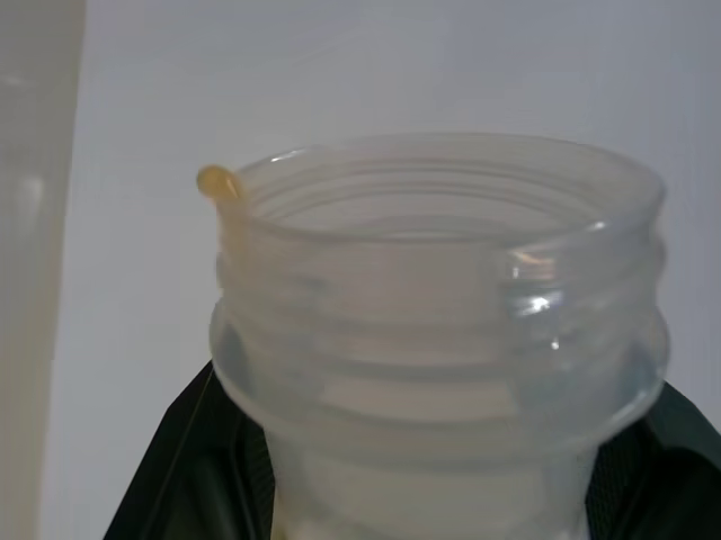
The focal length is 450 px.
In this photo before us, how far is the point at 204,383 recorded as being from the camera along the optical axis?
0.241 feet

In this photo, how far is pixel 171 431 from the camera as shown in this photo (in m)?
0.064

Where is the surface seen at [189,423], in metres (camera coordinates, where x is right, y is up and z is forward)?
(-0.024, -0.023, 0.065)

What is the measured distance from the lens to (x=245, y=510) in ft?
0.216

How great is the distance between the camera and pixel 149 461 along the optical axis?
0.062 meters

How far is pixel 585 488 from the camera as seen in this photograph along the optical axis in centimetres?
7.4

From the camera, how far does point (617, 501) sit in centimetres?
6.7

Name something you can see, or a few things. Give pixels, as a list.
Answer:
- orange drop [217, 181]

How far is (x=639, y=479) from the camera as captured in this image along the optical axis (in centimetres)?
6.3

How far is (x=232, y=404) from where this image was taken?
6.9cm
